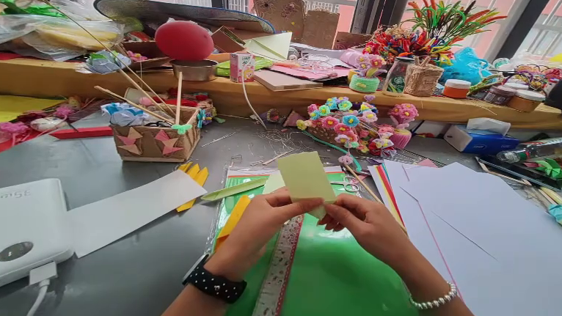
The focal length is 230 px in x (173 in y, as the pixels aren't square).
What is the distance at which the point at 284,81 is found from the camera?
51.8cm

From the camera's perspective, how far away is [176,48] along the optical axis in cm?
49.6

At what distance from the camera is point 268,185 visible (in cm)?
42.0

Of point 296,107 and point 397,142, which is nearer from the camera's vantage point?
point 397,142

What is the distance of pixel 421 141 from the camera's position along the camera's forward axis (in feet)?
1.985

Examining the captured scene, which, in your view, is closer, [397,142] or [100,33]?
[397,142]

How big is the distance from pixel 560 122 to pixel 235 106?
881mm

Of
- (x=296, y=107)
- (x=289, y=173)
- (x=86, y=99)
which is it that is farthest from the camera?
(x=86, y=99)

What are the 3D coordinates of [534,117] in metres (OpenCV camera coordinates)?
(0.658, -0.126, 0.491)

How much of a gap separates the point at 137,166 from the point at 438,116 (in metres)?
0.661

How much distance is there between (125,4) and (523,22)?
161.0 cm

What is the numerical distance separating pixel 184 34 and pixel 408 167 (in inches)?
23.96

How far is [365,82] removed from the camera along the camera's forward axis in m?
0.493

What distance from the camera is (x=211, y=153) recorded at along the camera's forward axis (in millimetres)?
490

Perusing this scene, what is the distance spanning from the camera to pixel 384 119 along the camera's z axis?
59.1cm

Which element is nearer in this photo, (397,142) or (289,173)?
(289,173)

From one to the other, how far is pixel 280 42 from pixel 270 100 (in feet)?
1.641

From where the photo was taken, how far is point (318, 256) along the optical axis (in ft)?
1.125

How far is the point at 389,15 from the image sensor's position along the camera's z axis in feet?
2.584

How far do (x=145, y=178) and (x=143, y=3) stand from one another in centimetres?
75.3

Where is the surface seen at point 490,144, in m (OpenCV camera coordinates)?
(0.533, -0.034, 0.523)

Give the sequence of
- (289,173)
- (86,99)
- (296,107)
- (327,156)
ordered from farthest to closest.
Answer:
(86,99) → (296,107) → (327,156) → (289,173)

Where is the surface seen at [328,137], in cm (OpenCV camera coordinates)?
(11.1, -6.2, 53.5)
